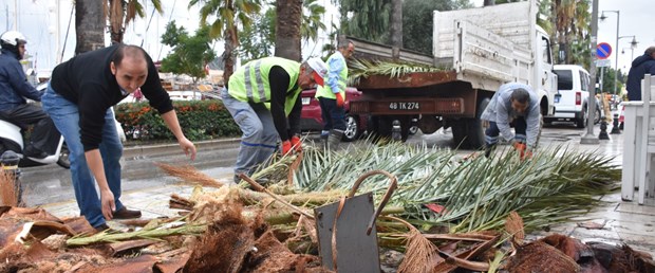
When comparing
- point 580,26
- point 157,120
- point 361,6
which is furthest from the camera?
point 580,26

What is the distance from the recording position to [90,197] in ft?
12.3

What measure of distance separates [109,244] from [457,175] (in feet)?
7.39

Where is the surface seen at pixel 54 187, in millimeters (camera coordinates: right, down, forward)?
(-3082, 578, 6250)

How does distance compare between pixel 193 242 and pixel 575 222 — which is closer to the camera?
pixel 193 242

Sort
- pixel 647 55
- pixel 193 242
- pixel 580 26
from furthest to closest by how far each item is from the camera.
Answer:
pixel 580 26 → pixel 647 55 → pixel 193 242

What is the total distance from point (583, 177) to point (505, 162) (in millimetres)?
1181

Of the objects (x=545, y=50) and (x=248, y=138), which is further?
(x=545, y=50)

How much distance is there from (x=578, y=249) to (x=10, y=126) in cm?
612

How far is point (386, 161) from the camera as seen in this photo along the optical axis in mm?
4523

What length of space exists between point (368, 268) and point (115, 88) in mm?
1967

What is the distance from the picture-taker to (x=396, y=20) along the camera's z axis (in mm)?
18531

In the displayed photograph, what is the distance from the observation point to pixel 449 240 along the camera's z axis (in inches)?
111

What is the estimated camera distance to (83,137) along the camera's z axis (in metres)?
3.14

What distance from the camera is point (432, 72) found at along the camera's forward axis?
9453mm

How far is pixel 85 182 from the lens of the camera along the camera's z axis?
12.3 feet

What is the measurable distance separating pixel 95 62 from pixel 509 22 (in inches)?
425

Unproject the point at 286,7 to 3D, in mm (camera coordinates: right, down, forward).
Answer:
(-846, -2669, 11516)

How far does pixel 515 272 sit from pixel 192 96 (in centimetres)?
2779

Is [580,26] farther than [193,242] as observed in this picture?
Yes

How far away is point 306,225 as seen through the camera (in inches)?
101

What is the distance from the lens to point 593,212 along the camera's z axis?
445cm

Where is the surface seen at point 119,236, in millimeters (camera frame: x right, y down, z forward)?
(-962, 463, 2566)
